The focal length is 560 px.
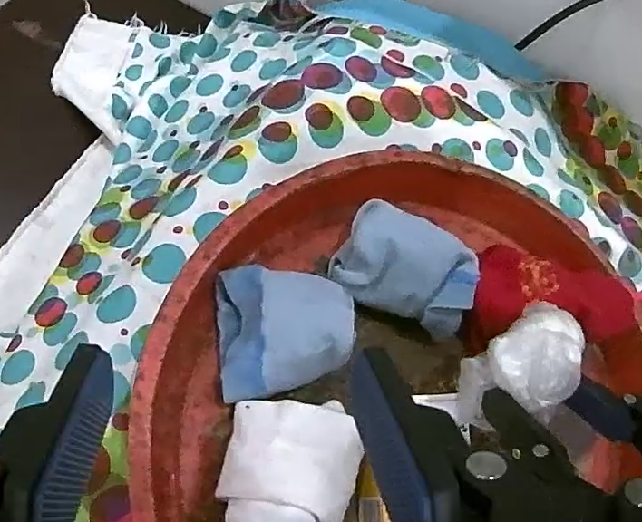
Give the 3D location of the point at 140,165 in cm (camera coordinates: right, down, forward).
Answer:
(-13.6, -7.2, 40.0)

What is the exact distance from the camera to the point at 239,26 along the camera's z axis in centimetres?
47.4

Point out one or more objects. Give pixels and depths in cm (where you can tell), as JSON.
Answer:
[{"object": "crumpled clear plastic bag", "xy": [534, 351]}, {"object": "white rolled cloth", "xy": [285, 478], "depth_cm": 22.0}, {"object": "red round basin", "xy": [167, 306], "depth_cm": 24.2}, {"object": "red cloth", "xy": [549, 296]}, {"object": "dotted cloth", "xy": [202, 115], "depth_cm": 40.7}]

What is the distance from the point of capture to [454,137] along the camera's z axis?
1.199ft

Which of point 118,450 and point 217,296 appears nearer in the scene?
point 118,450

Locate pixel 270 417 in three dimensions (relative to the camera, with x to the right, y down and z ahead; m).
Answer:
(-0.021, 0.070, 0.240)

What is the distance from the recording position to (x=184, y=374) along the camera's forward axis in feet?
0.876

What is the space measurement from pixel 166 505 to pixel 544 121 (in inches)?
14.73

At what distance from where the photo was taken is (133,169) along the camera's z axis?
39.8cm

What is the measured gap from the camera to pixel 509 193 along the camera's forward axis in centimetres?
34.6

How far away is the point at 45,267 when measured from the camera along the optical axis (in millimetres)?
406

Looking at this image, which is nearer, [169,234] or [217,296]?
[217,296]

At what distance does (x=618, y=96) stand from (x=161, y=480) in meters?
0.459

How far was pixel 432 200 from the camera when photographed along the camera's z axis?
354 millimetres

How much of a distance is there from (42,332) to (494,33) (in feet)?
1.296

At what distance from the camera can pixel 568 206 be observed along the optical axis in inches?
14.98

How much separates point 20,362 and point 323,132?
23.0 centimetres

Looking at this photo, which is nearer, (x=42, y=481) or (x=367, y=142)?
(x=42, y=481)
